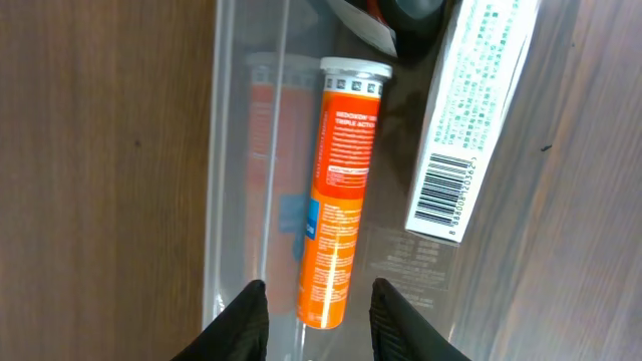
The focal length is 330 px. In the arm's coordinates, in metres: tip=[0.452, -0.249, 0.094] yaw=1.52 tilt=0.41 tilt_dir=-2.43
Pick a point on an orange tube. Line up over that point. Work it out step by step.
Orange tube: at (340, 191)
Going straight down, the gripper lands at: (370, 214)
Error right in the picture ≈ -0.010 m
Error up in the picture ≈ 0.020 m
Picture right, in the arm's axes = (cos(yaw), sin(yaw)) = (cos(1.52), sin(1.52)) = (0.051, 0.999)
Picture up, in the arm's axes = (-sin(yaw), cos(yaw)) = (-0.999, 0.051)
Move = error right × picture right + error up × picture up = -0.010 × (0.051, 0.999) + 0.020 × (-0.999, 0.051) = (-0.020, -0.009) m
New position = tip + move = (0.452, -0.249) + (-0.020, -0.009) = (0.432, -0.258) m
Distance to move = √((-0.020)² + (-0.009)²) = 0.022 m
Lined up already (within 0.02 m)? 0.022 ≥ 0.02, so no
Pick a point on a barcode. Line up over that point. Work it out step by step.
Barcode: at (443, 190)
Going straight down, the gripper lands at: (370, 214)
Error right in the picture ≈ 0.035 m
Error up in the picture ≈ 0.026 m
Picture right, in the arm's axes = (cos(yaw), sin(yaw)) = (cos(1.52), sin(1.52)) = (0.051, 0.999)
Picture up, in the arm's axes = (-sin(yaw), cos(yaw)) = (-0.999, 0.051)
Move = error right × picture right + error up × picture up = 0.035 × (0.051, 0.999) + 0.026 × (-0.999, 0.051) = (-0.024, 0.036) m
New position = tip + move = (0.452, -0.249) + (-0.024, 0.036) = (0.428, -0.213) m
Distance to move = √((-0.024)² + 0.036²) = 0.043 m
Lined up already (within 0.02 m)? 0.043 ≥ 0.02, so no
